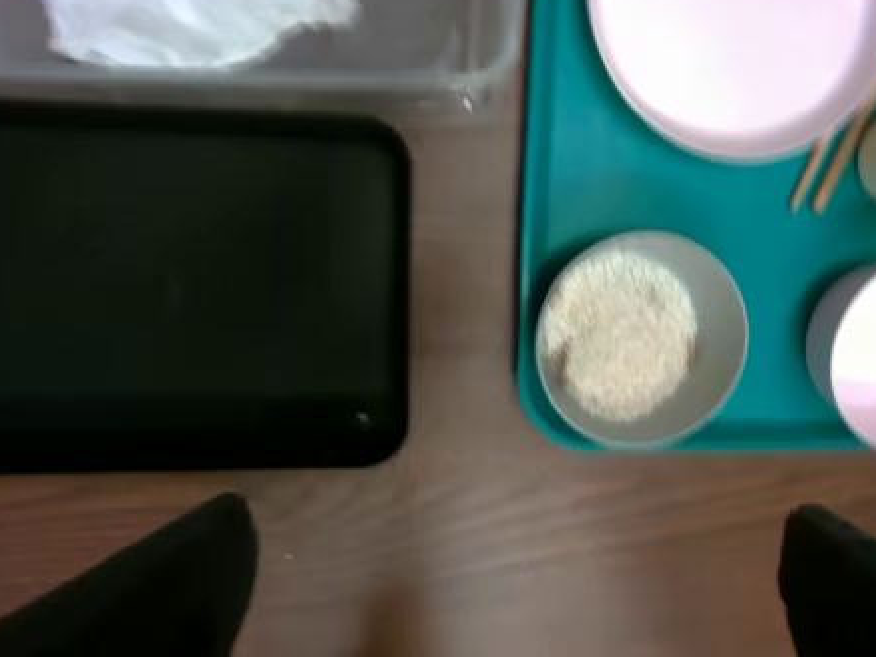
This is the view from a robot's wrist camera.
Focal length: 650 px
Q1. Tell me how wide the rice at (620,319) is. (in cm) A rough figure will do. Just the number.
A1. 10

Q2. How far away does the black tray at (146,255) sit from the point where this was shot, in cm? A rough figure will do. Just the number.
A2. 36

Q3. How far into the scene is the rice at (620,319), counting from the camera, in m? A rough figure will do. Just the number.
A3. 0.39

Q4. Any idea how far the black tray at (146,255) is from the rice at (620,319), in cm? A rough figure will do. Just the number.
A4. 27

